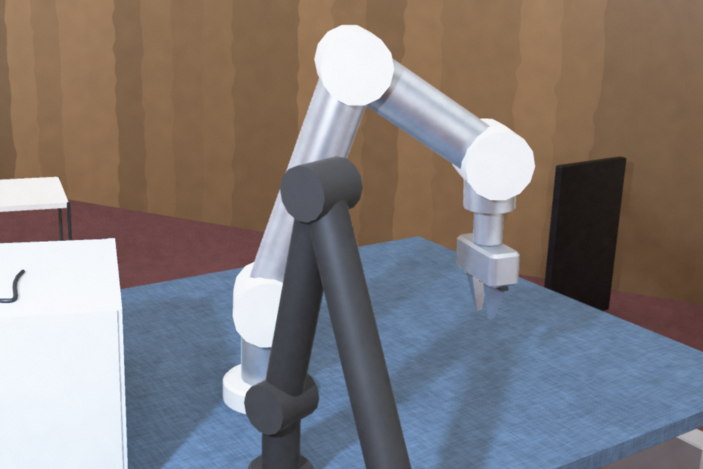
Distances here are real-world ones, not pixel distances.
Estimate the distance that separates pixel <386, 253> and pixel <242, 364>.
I get 0.77 metres.

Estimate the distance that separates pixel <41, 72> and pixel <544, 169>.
I get 2.68 metres.

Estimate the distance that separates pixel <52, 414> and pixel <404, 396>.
I get 0.55 metres.

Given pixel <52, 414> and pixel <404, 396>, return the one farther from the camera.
Looks like pixel <404, 396>.

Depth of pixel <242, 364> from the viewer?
Pixel <242, 364> sits about 1.40 metres away.

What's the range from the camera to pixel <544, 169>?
4.13 metres.

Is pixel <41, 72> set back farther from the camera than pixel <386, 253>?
Yes.

